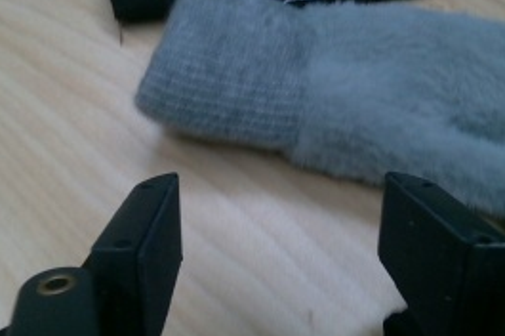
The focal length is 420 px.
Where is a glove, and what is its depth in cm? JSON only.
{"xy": [471, 102], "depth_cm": 16.4}
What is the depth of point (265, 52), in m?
0.163
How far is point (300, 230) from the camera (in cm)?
16.7
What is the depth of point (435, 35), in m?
0.170
